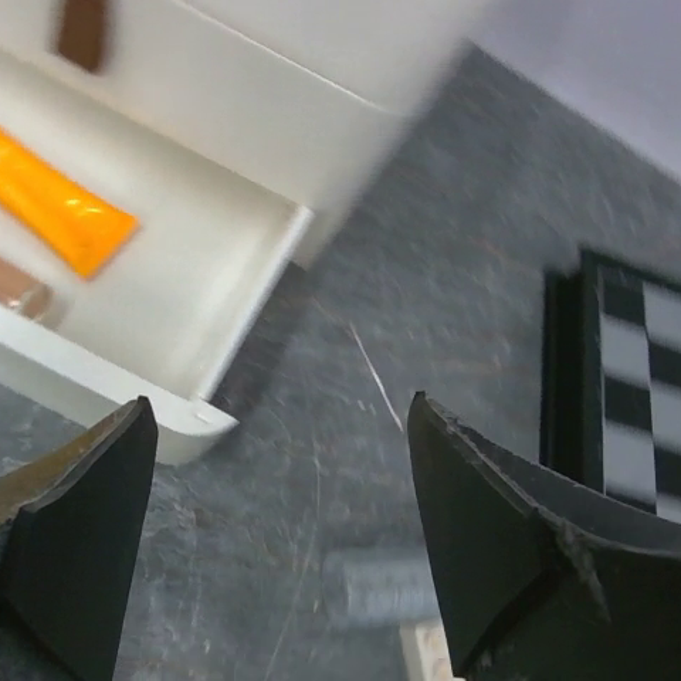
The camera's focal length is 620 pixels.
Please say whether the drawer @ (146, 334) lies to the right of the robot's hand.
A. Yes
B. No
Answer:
B.
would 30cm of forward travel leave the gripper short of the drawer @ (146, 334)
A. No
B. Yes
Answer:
A.
